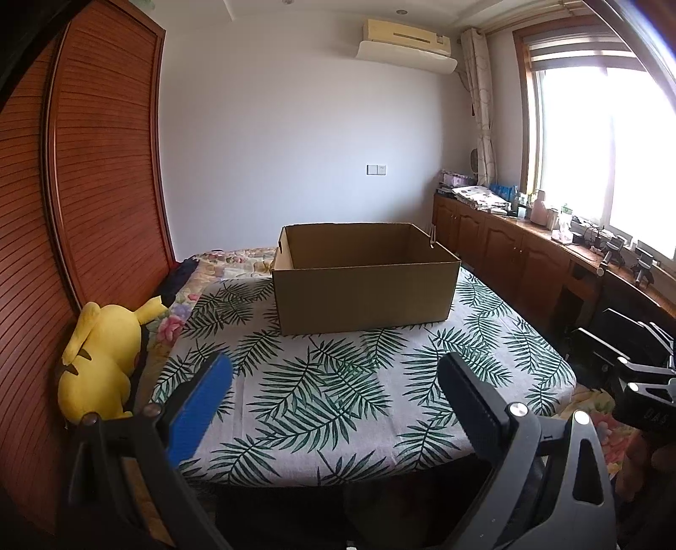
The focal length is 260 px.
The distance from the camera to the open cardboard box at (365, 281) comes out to 39 cm.
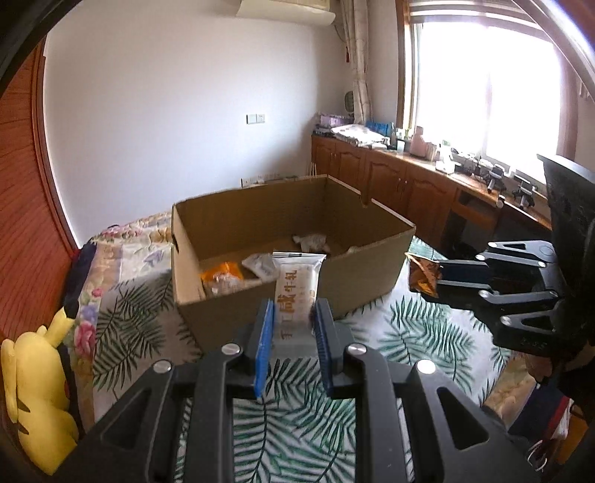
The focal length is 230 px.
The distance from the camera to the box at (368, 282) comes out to 29 cm.
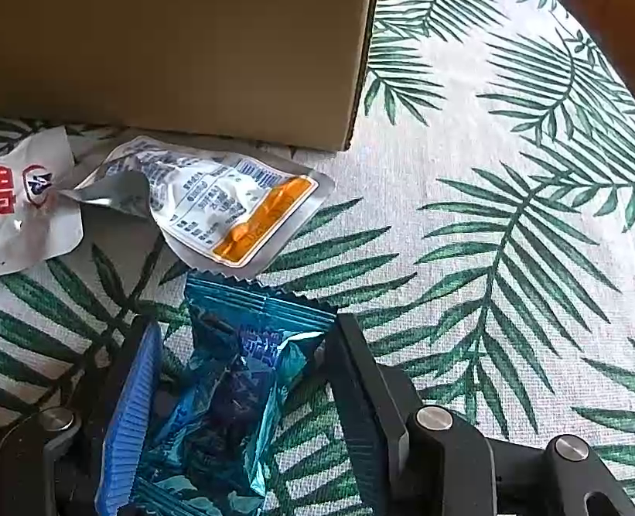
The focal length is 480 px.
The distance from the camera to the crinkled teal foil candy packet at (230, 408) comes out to 10 cm.
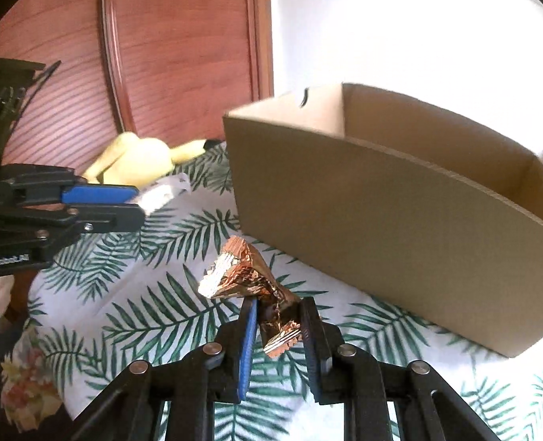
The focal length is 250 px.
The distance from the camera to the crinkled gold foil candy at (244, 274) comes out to 11 cm.
